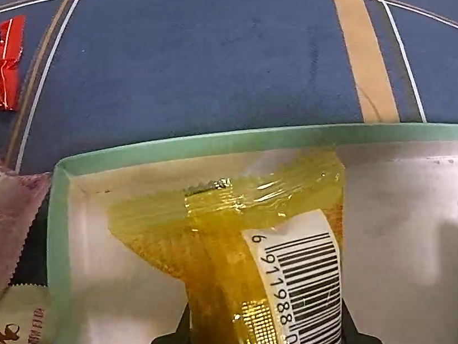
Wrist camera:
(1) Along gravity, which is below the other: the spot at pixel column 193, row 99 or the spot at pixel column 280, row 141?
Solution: It's the spot at pixel column 193, row 99.
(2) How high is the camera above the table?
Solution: The camera is at 14.4 centimeters.
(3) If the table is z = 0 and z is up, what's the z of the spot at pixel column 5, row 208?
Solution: Its height is 2.9 centimeters.
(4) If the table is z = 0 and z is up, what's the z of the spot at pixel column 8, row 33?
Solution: Its height is 1.9 centimeters.
